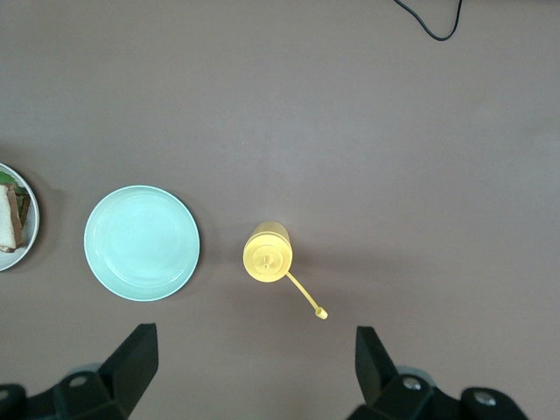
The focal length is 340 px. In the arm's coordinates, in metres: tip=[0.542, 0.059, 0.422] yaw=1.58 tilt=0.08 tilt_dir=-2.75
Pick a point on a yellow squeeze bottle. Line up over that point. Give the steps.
Yellow squeeze bottle: pixel (267, 253)
Spot straight below the gripper: (277, 250)
Offset right in the image: about -0.013 m
Offset up in the image: about -0.003 m
Image right, in the arm's axes = (cos(yaw), sin(yaw)) = (cos(1.58), sin(1.58)) = (-0.009, 1.000)
Image up, in the arm's axes = (-sin(yaw), cos(yaw)) = (-1.000, -0.009)
Move = offset right * image right + offset up * image up = -0.013 * (-0.009, 1.000) + (-0.003) * (-1.000, -0.009) = (0.003, -0.013) m
New position = tip + move = (0.542, 0.059) + (0.003, -0.013) = (0.545, 0.046) m
Distance to move = sqrt(0.003^2 + (-0.013)^2) = 0.013 m
Lined up already (within 0.02 m)? 0.013 < 0.02, so yes
